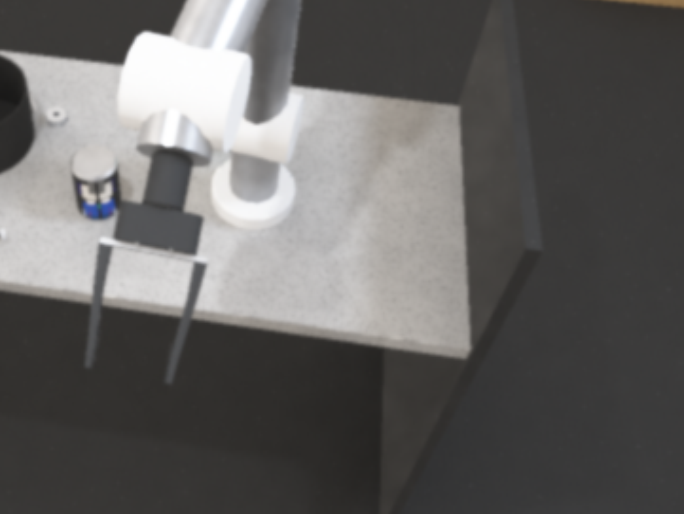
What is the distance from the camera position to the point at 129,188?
4.558ft

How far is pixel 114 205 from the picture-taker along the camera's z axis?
1332 millimetres

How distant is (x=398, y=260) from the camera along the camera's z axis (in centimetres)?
138.3

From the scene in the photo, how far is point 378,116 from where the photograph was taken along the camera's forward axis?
5.120ft

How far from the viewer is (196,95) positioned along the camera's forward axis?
820mm

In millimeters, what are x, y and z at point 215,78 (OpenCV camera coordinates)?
(-125, -177, 821)

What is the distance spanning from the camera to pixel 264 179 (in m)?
1.32

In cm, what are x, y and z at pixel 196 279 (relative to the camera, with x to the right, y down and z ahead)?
(-14.5, 2.2, 84.2)

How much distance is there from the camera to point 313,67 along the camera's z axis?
2.77m

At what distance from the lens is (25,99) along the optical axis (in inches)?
52.19

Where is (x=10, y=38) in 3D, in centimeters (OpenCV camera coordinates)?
(-110.7, -72.9, 267.0)

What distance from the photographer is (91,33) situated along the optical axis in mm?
2735
